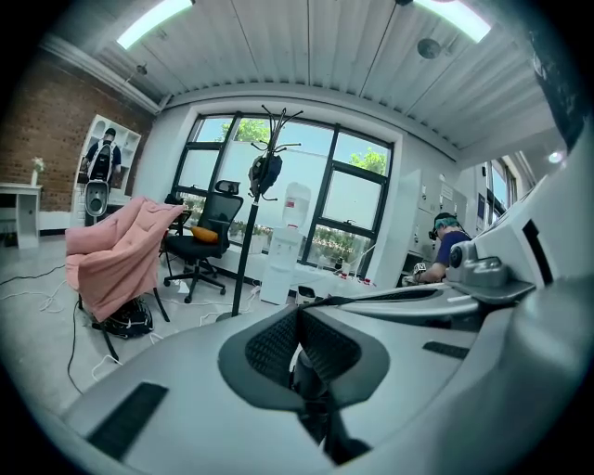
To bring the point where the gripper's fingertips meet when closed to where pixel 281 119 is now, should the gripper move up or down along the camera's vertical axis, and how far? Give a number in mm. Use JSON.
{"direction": "up", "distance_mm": 909}

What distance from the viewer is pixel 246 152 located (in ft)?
6.305

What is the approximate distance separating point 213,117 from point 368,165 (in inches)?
112.51

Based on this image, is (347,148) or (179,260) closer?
(179,260)

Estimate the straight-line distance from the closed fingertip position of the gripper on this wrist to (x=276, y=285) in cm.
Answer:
137.1

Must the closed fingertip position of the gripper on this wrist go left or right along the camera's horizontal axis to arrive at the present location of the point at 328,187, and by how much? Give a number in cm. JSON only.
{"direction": "right", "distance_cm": 42.5}

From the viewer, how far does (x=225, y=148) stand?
189.2cm

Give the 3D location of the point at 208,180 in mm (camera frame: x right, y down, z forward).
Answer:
(-1440, -925, 1970)

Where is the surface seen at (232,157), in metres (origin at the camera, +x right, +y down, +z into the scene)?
(-1.021, -1.273, 1.937)

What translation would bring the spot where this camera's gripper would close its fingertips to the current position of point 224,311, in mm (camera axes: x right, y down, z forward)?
(-653, 608, 968)

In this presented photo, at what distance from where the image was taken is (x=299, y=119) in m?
1.804

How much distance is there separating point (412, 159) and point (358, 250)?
154.9cm

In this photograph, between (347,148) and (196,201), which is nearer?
(347,148)

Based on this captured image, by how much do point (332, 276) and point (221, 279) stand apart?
139.8cm

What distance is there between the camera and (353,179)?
72.19 inches

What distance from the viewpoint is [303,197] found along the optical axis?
54.33 inches

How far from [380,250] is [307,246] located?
97.7cm

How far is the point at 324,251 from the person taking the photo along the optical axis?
1.992 meters

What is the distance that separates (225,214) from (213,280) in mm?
722

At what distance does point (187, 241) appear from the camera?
1.142 metres

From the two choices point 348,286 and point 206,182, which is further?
point 206,182

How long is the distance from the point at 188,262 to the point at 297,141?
6.881ft

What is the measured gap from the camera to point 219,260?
67.86 inches

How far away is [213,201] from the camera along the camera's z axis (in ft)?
4.835

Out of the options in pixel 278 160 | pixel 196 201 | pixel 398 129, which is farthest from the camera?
pixel 196 201

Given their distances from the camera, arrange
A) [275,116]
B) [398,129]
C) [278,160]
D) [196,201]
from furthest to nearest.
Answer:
[196,201] > [275,116] > [398,129] > [278,160]

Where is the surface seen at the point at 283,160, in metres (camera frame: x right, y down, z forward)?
(-0.194, -1.118, 1.897)
